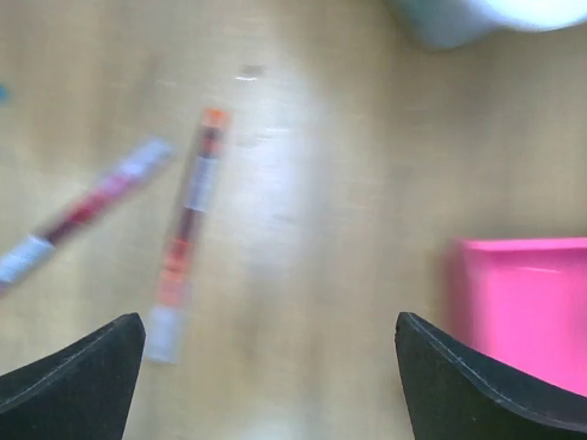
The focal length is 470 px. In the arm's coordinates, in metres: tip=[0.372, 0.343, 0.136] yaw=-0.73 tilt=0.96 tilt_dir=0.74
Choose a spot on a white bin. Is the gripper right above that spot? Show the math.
White bin: at (452, 10)
Going straight down, the gripper lands at: (246, 315)
Offset right in the image ≈ 0.102 m
Offset up in the image ≈ 0.154 m
Image right, in the arm's axes = (cos(yaw), sin(yaw)) = (cos(-0.73), sin(-0.73)) = (0.745, -0.667)
Image up, in the arm's axes = (-sin(yaw), cos(yaw)) = (0.667, 0.745)
Move = offset right · image right + offset up · image up = 0.102 · (0.745, -0.667) + 0.154 · (0.667, 0.745) = (0.179, 0.047) m
Target = tip + move = (0.372, 0.343) + (0.179, 0.047) = (0.551, 0.390) m
Distance to move = √(0.179² + 0.047²) = 0.185 m
Lined up (within 0.02 m)? 0.185 ≥ 0.02, so no
